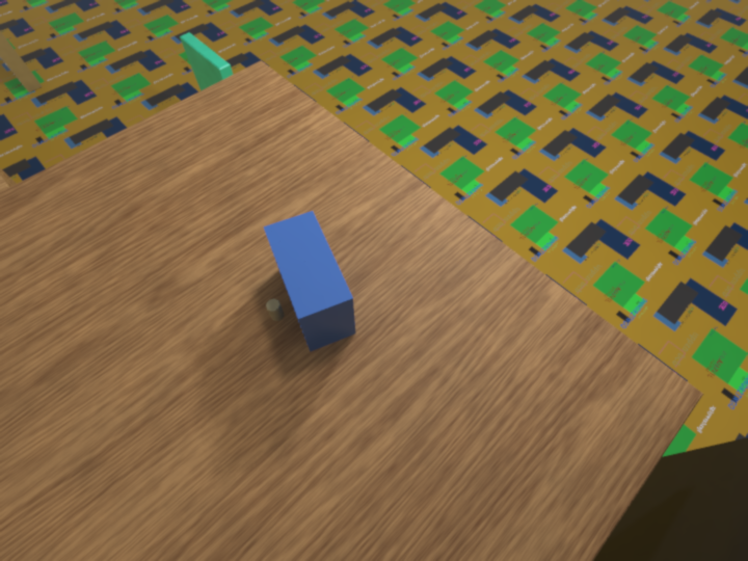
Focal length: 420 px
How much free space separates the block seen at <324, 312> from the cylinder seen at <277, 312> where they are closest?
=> About 14 millimetres
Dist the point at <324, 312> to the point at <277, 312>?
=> About 105 millimetres
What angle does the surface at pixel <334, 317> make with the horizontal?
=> About 90 deg
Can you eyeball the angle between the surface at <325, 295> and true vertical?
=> About 90 deg
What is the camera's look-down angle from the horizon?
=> About 60 deg
